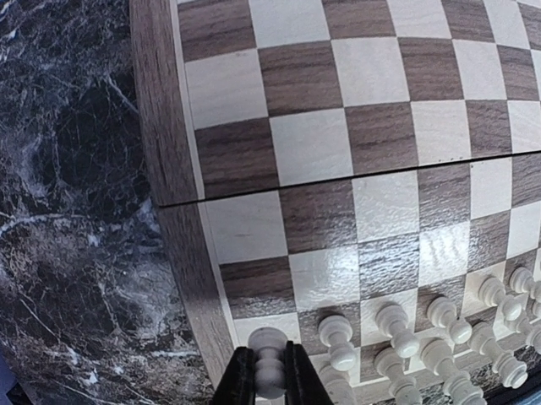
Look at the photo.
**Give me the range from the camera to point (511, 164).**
~11.0cm

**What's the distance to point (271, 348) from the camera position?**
~8.7cm

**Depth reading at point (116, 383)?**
~17.8cm

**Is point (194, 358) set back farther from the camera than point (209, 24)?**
Yep

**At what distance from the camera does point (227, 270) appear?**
~12.6cm

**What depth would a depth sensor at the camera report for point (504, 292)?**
~11.3cm

